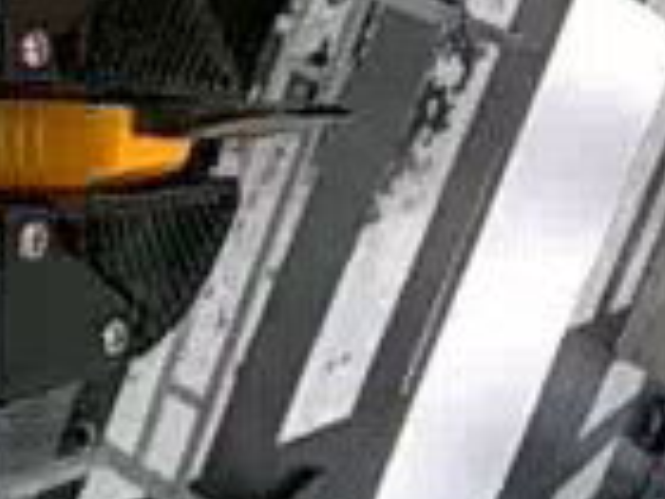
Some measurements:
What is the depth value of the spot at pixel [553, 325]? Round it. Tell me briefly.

That's 1.6 m.

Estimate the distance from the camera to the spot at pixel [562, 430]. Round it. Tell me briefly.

About 6.5 m from the camera.

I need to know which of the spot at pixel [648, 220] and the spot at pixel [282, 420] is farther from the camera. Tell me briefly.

Probably the spot at pixel [648, 220].

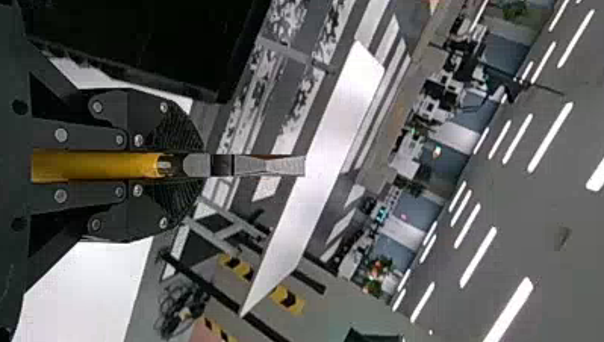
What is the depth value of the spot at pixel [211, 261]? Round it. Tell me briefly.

That's 2.7 m.

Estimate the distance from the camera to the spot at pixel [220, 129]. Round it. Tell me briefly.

About 1.9 m from the camera.

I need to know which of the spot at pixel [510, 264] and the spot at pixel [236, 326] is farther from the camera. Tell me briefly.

Probably the spot at pixel [510, 264].

